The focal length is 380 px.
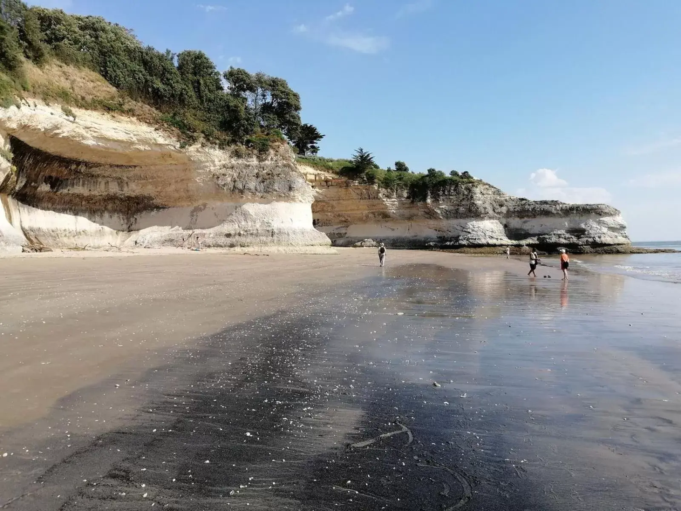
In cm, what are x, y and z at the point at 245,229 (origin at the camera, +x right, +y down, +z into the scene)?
(-685, -186, 2714)

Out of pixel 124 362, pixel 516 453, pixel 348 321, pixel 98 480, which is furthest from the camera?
pixel 348 321

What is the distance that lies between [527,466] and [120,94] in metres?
28.8

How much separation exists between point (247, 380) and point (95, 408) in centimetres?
134

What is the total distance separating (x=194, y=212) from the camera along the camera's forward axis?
27.7 metres

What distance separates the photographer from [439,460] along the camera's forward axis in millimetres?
2559

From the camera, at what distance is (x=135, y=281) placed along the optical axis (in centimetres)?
1074

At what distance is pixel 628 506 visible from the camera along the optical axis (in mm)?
2123

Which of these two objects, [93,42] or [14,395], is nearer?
[14,395]

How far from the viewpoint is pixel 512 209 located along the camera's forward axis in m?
40.8

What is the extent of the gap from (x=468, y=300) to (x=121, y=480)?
8.40m

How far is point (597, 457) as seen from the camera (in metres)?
2.60

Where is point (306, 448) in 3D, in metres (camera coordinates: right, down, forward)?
(-0.25, 1.38, 2.70)

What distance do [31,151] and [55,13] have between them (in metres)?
13.3

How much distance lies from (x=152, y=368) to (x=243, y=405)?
151cm

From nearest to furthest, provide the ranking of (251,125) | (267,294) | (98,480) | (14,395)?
(98,480)
(14,395)
(267,294)
(251,125)

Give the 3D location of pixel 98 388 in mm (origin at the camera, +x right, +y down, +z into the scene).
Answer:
(-2328, 1277, 3604)

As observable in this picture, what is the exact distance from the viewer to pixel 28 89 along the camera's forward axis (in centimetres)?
1895

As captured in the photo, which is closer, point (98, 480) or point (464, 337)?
point (98, 480)

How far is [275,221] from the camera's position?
92.1 ft

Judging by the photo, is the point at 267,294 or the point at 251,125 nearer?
the point at 267,294

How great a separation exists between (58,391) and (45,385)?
242mm

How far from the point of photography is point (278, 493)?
2197 millimetres
